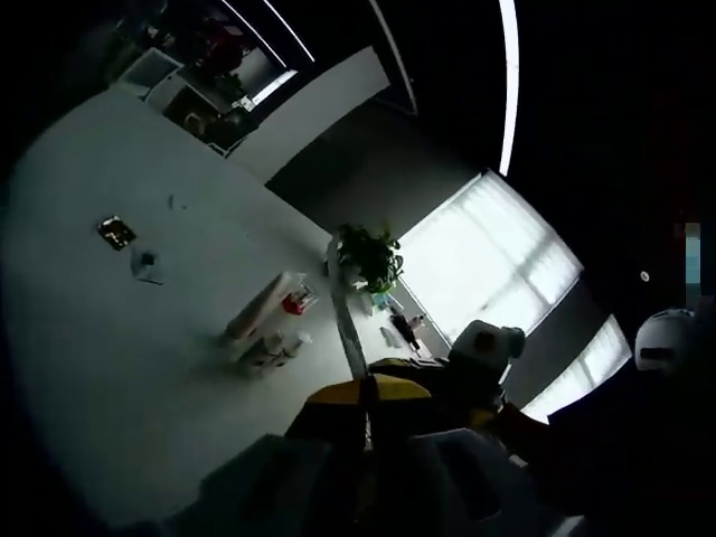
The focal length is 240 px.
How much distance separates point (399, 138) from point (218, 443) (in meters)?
3.64

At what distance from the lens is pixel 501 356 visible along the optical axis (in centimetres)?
22.3

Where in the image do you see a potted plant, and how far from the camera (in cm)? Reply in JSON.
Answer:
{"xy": [369, 257], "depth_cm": 110.2}

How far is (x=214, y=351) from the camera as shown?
296 millimetres

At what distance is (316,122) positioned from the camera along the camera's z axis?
2.58 metres

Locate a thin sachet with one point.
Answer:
[349,336]

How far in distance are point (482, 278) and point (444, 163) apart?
1548 millimetres

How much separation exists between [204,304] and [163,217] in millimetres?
220

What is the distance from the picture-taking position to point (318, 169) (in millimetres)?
3366

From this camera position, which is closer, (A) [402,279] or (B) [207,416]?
(B) [207,416]

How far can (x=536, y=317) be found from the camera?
6.349 feet

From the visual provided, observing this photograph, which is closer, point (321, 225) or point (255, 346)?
point (255, 346)

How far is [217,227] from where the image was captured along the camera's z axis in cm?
52.6

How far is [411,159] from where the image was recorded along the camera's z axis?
2.91 metres

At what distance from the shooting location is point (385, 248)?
1126mm

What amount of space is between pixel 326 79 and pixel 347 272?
100.27 inches

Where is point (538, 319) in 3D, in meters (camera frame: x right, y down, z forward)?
(1.840, 0.530, 1.920)

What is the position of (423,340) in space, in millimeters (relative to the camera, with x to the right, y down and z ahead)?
(636, 749, 2323)

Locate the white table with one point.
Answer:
(101, 358)

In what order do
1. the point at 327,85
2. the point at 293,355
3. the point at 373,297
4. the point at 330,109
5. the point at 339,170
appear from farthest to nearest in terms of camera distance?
the point at 339,170
the point at 330,109
the point at 327,85
the point at 373,297
the point at 293,355
